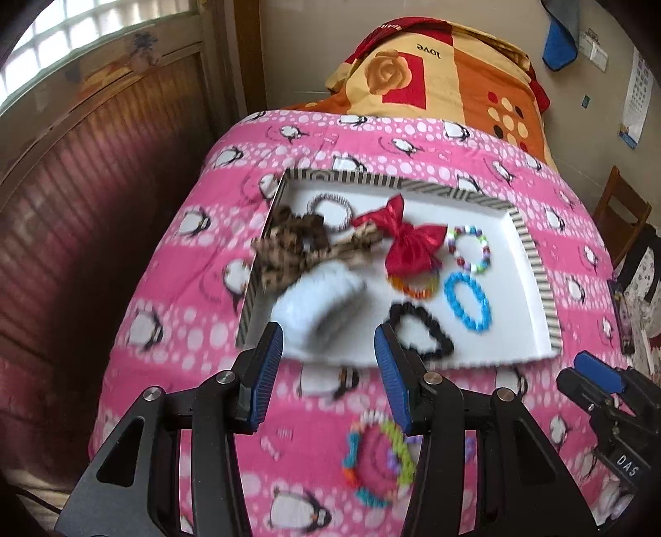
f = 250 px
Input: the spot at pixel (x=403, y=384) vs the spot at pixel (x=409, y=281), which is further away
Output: the spot at pixel (x=409, y=281)
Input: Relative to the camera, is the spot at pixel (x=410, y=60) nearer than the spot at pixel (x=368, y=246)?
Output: no
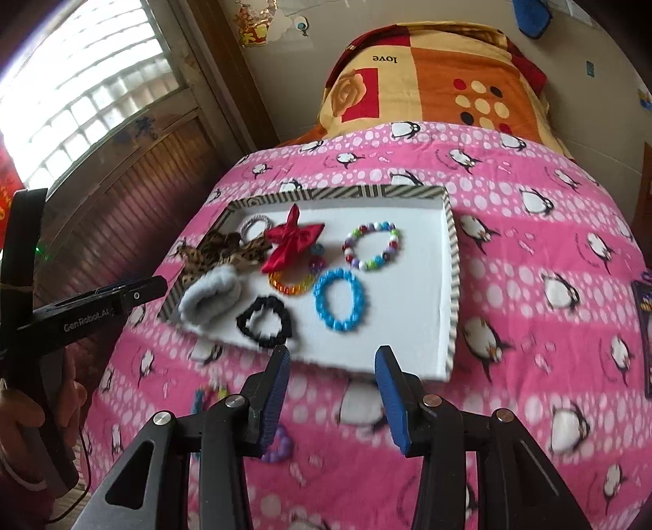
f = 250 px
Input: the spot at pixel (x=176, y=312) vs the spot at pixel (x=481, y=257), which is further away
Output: the spot at pixel (x=176, y=312)
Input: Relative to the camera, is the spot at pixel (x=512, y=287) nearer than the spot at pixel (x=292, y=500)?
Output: no
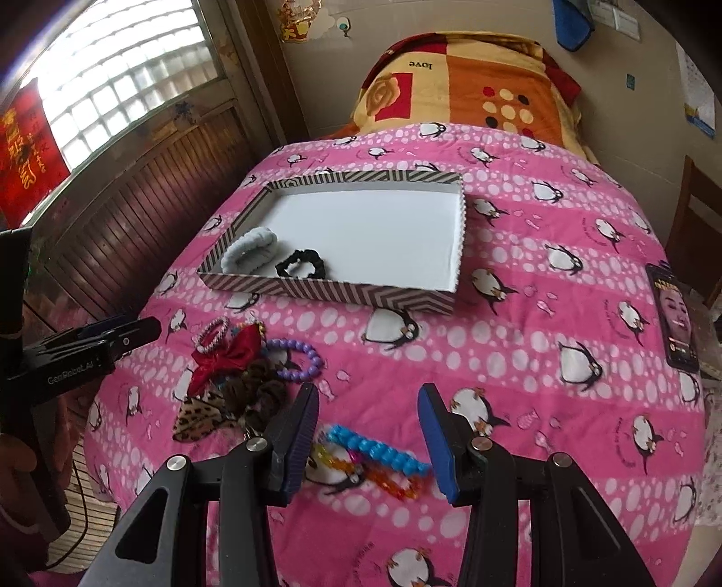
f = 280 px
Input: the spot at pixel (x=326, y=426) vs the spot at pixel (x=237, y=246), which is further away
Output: the spot at pixel (x=237, y=246)
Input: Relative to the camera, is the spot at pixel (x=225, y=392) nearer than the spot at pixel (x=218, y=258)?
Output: yes
